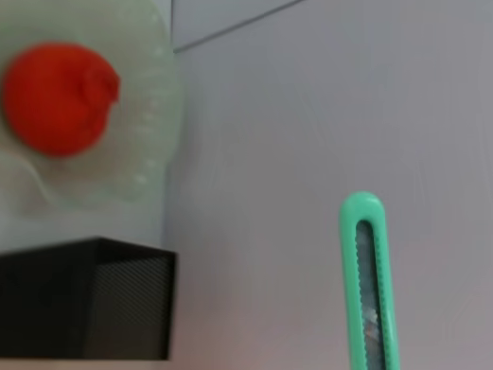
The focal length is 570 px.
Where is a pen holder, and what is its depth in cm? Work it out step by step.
Location: (78, 299)
Endpoints: (76, 358), (77, 241)
Span in the image = √((77 − 76)² + (358 − 241)²) = 117 px
Actual span ≈ 6.7 cm
Depth = focal length × actual span ÷ span in the image = 570 × 6.7 ÷ 117 = 32.6 cm
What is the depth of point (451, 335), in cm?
36.5
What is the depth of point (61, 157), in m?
0.445
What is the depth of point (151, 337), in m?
0.375
